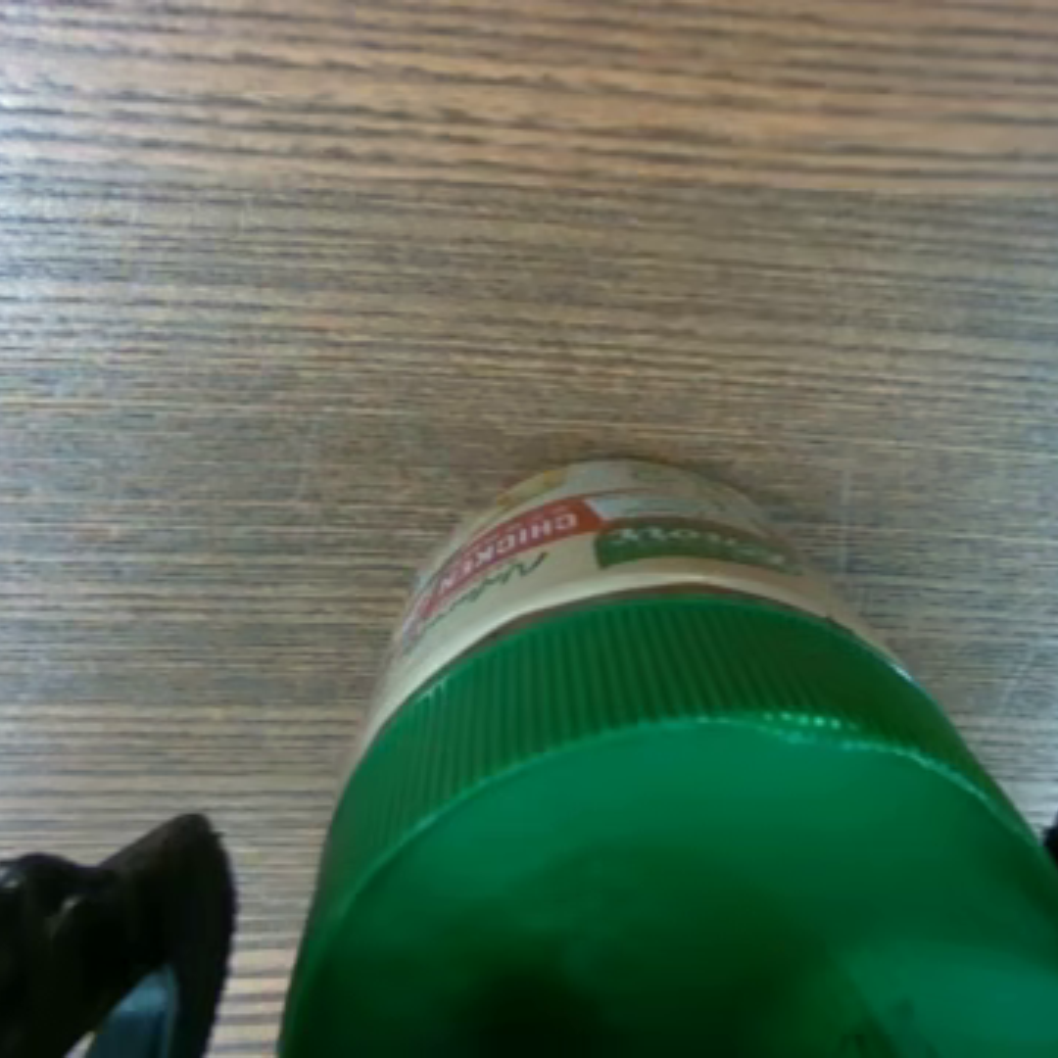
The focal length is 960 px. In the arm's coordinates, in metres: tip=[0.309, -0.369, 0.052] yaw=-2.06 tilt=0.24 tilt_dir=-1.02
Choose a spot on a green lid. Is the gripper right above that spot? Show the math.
Green lid: at (686, 853)
Going straight down, the gripper lands at: (630, 868)
Gap right in the picture ≈ 0.002 m
Gap up in the picture ≈ 0.016 m
Picture right, in the arm's axes = (cos(yaw), sin(yaw)) = (cos(-2.06), sin(-2.06)) = (-0.470, -0.883)
Picture up, in the arm's axes = (-sin(yaw), cos(yaw)) = (0.883, -0.470)
Move = gap right × picture right + gap up × picture up = 0.002 × (-0.470, -0.883) + 0.016 × (0.883, -0.470) = (0.013, -0.009) m
New position = tip + move = (0.309, -0.369) + (0.013, -0.009) = (0.322, -0.378) m
Length of the move = √(0.013² + (-0.009)²) = 0.016 m
Lined up (within 0.02 m)? 0.016 < 0.02, so yes
